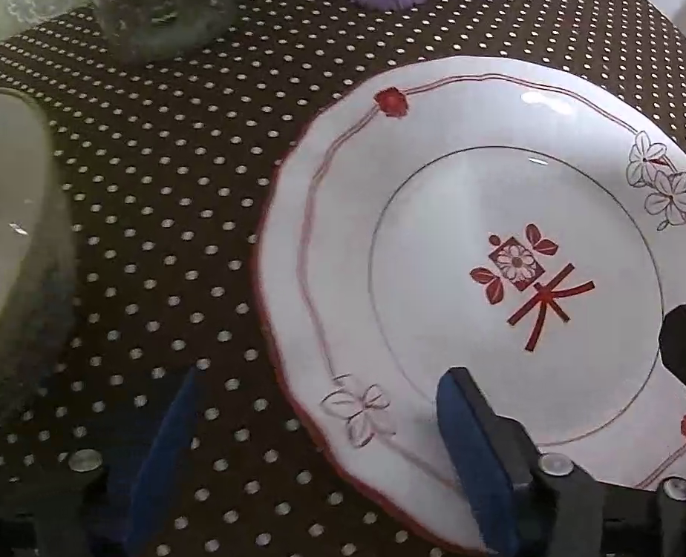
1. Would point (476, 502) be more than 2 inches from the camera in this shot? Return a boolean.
True
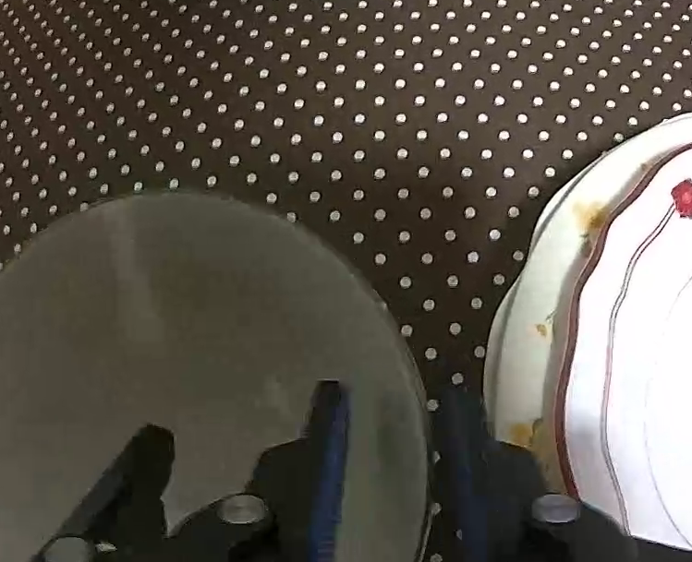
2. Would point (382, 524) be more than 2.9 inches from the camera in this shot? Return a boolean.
True
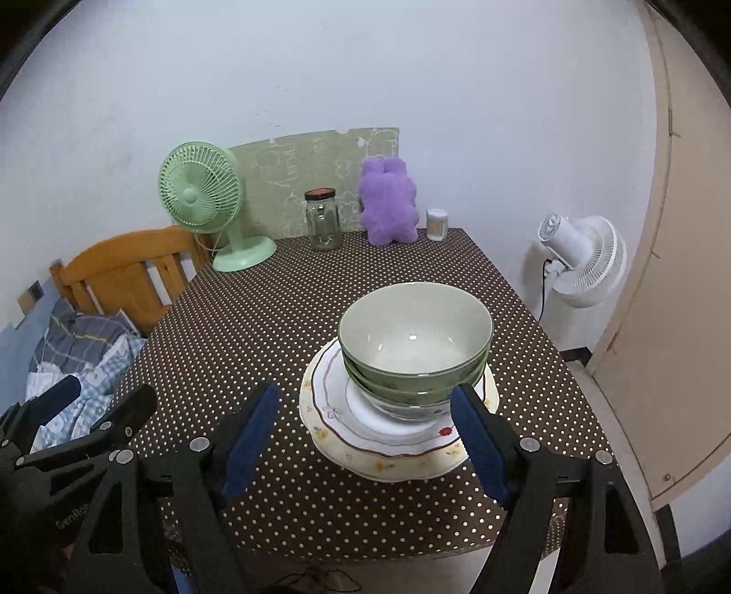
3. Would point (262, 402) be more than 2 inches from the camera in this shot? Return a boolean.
True
